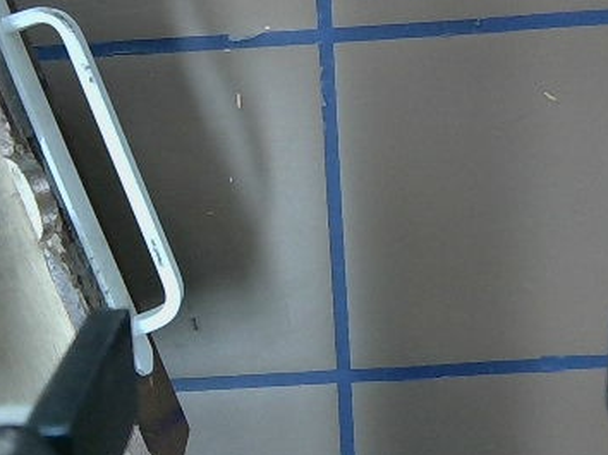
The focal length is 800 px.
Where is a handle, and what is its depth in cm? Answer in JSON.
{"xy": [7, 24], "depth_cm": 36.4}
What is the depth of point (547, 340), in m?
0.547
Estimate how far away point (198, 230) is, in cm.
53.7
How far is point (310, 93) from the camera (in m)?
0.523
